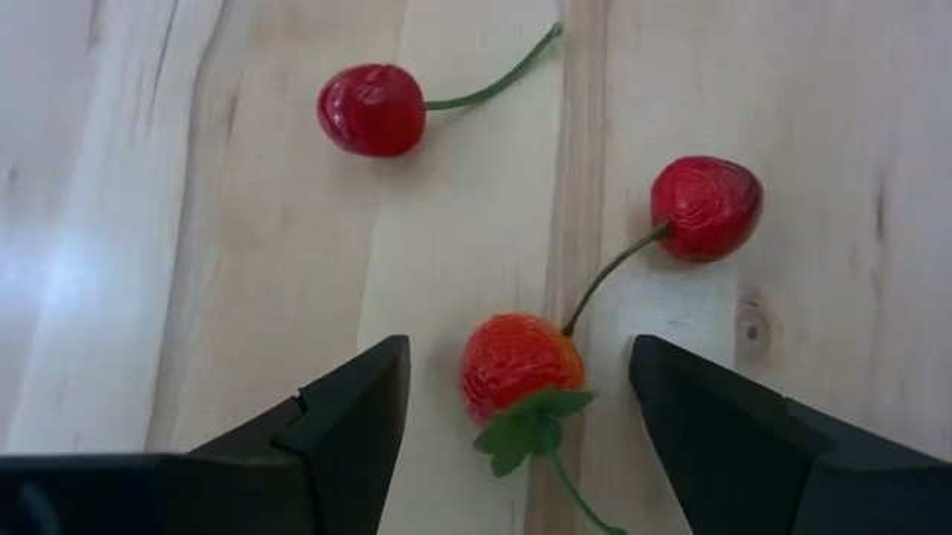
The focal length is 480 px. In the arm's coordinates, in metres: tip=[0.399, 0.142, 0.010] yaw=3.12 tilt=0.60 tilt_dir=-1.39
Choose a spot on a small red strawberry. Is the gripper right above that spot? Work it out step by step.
Small red strawberry: at (515, 373)
Spot straight below the gripper: (524, 356)
Error right in the image: about -0.001 m
Error up in the image: about -0.004 m
Image right, in the arm's axes = (cos(yaw), sin(yaw)) = (cos(3.12), sin(3.12)) = (-1.000, 0.022)
Image up, in the arm's axes = (-sin(yaw), cos(yaw)) = (-0.022, -1.000)
Move = error right * image right + error up * image up = -0.001 * (-1.000, 0.022) + (-0.004) * (-0.022, -1.000) = (0.001, 0.004) m
New position = tip + move = (0.399, 0.142) + (0.001, 0.004) = (0.400, 0.146) m
Length of the move = sqrt(0.001^2 + 0.004^2) = 0.004 m
Lined up (within 0.02 m)? 0.004 < 0.02, so yes
